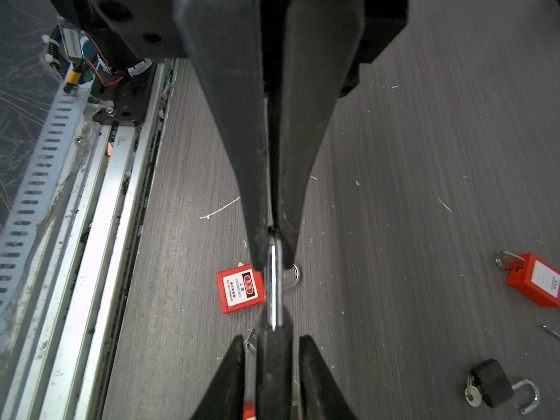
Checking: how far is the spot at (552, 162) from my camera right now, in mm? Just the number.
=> 354
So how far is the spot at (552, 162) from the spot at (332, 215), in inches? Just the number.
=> 13.6
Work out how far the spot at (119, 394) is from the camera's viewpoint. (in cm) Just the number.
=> 21.4
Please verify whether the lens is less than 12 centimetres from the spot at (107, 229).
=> no
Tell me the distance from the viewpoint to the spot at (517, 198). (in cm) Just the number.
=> 32.8
